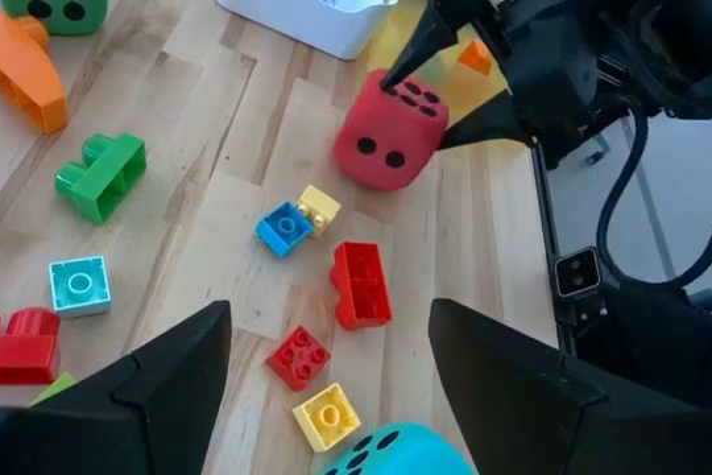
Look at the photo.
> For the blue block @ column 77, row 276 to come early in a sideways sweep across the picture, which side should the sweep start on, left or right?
Left
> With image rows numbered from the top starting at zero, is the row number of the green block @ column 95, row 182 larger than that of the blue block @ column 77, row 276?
No
